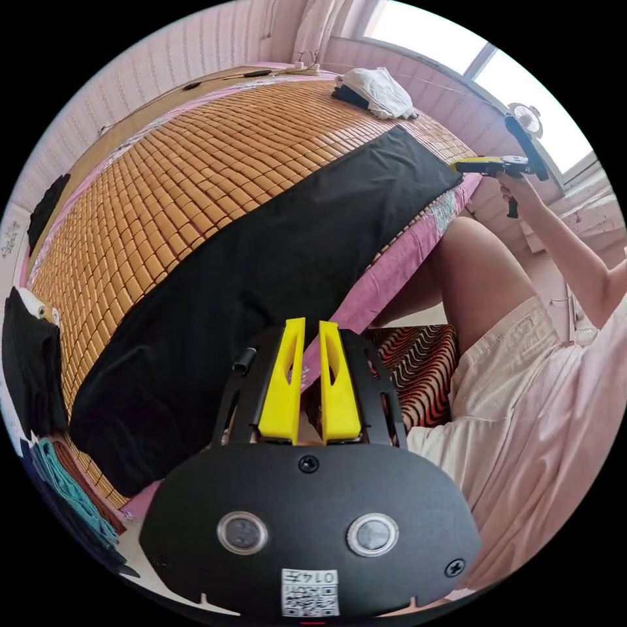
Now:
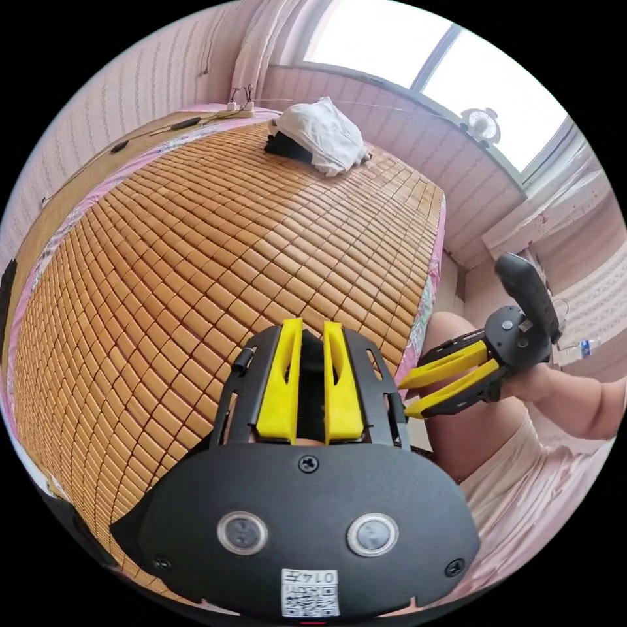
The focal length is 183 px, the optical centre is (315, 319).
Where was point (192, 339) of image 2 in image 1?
[276, 162]
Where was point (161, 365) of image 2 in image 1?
[248, 171]
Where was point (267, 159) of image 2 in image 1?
[334, 102]
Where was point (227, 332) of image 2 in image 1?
[302, 162]
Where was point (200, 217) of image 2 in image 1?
[286, 119]
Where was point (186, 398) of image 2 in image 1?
[262, 186]
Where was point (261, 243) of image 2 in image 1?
[330, 135]
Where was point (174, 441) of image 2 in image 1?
[238, 208]
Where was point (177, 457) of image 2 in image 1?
[235, 219]
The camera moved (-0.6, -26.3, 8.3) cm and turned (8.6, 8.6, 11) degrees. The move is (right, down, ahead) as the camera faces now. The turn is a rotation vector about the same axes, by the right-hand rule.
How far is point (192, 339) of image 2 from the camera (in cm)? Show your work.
Same point in image 1: (276, 162)
Lens distortion: too large to triangulate
Depth by eye ≈ 21.3 cm
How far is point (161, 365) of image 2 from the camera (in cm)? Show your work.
Same point in image 1: (248, 171)
Lens distortion: too large to triangulate
Depth by eye ≈ 18.9 cm
